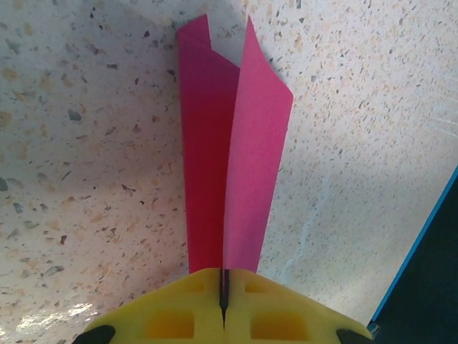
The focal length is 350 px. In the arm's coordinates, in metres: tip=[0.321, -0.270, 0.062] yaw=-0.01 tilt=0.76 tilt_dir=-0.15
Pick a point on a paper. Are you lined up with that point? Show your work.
Paper: pixel (239, 148)
Where the gripper would land if lowered straight down: (127, 197)
Error right in the picture ≈ 0.045 m
Error up in the picture ≈ 0.006 m
Picture right, in the arm's axes = (cos(yaw), sin(yaw)) = (cos(-0.01), sin(-0.01)) = (1.000, -0.010)
Picture up, in the arm's axes = (-sin(yaw), cos(yaw)) = (0.010, 1.000)
Move = error right × picture right + error up × picture up = 0.045 × (1.000, -0.010) + 0.006 × (0.010, 1.000) = (0.045, 0.006) m
Target = tip + move = (0.321, -0.270) + (0.045, 0.006) = (0.366, -0.264) m
Distance to move = √(0.045² + 0.006²) = 0.045 m
Lined up (within 0.02 m)? 0.045 ≥ 0.02, so no
